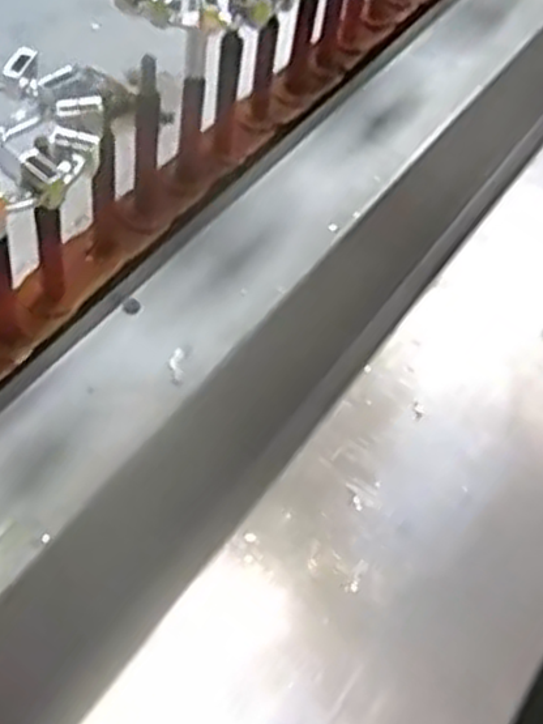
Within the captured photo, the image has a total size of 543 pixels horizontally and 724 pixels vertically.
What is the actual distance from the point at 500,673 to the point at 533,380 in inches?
11.59

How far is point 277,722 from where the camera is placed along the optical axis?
671 millimetres

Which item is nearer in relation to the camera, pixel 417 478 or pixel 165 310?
pixel 165 310

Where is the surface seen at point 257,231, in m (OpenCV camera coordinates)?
(-0.011, -0.100, 0.725)

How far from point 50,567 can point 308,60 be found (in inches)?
18.69

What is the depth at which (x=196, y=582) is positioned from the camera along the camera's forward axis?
718mm

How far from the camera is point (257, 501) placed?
30.31 inches

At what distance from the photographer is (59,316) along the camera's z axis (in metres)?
0.621

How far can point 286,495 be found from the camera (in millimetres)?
778

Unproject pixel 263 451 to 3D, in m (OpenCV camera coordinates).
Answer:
(-0.008, 0.075, 0.783)

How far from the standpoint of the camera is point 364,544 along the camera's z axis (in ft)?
2.511

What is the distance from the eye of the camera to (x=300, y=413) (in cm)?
81.6

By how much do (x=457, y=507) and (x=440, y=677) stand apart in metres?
0.143

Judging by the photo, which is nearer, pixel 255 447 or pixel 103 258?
pixel 103 258

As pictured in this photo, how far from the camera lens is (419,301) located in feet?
3.153

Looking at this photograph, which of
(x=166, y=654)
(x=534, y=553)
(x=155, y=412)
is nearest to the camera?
(x=155, y=412)

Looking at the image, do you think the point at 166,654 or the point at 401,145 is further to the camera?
the point at 401,145

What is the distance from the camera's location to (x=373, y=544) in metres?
0.767

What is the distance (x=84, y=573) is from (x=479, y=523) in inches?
12.80

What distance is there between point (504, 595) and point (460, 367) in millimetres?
234

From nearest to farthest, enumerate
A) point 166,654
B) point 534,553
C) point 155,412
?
1. point 155,412
2. point 166,654
3. point 534,553

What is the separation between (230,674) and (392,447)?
247 mm

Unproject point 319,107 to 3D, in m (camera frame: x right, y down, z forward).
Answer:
(0.040, -0.221, 0.823)
